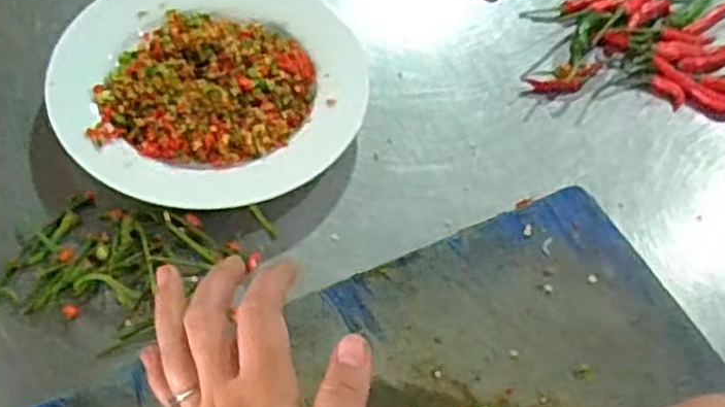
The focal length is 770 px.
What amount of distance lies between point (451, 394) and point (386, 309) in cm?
5.5

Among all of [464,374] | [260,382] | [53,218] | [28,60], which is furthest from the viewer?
[28,60]

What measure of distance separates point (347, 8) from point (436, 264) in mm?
227

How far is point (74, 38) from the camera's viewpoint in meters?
0.489

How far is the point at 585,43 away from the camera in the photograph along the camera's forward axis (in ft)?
1.789

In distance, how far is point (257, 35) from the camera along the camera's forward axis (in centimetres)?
50.5

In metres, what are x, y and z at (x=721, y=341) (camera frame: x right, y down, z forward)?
(0.193, 0.076, 0.441)

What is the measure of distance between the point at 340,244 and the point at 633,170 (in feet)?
0.628

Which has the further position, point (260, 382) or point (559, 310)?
point (559, 310)

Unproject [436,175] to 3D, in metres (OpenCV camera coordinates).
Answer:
(0.045, -0.017, 0.485)

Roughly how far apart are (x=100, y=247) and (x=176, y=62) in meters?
0.134

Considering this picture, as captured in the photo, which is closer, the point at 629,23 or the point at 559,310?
the point at 559,310

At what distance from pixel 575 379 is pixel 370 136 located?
192 millimetres

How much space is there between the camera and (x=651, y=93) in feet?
1.751

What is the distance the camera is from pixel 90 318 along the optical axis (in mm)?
401

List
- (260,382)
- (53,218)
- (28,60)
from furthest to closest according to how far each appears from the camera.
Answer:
(28,60)
(53,218)
(260,382)

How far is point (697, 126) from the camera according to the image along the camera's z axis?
521mm

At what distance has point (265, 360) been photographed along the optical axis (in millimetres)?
297

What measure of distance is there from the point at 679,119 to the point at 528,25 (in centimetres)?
11.8

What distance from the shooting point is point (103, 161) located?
1.457 feet

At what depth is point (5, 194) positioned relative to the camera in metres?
0.443

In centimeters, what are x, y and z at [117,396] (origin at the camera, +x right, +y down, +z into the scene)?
(-12.2, 9.6, 36.7)
